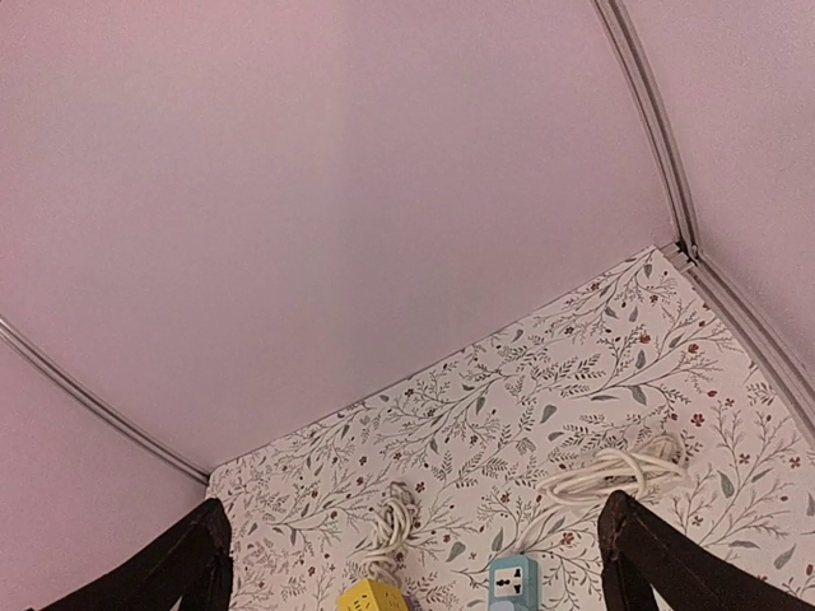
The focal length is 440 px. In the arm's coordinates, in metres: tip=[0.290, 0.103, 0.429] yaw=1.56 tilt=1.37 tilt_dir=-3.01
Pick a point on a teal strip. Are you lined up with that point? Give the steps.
Teal strip: pixel (513, 587)
Spot straight below the gripper: below the picture
Gap right in the picture ≈ -0.136 m
Gap up in the picture ≈ 0.078 m
Picture right, in the arm's axes = (cos(yaw), sin(yaw)) = (cos(1.56), sin(1.56)) = (0.011, 1.000)
Picture up, in the arm's axes = (-sin(yaw), cos(yaw)) = (-1.000, 0.011)
Move = gap right × picture right + gap up × picture up = -0.136 × (0.011, 1.000) + 0.078 × (-1.000, 0.011) = (-0.079, -0.135) m
New position = tip + move = (0.290, 0.103) + (-0.079, -0.135) = (0.211, -0.032) m
Distance to move = √((-0.079)² + (-0.135)²) = 0.156 m
Lined up (within 0.02 m)? 0.156 ≥ 0.02, so no
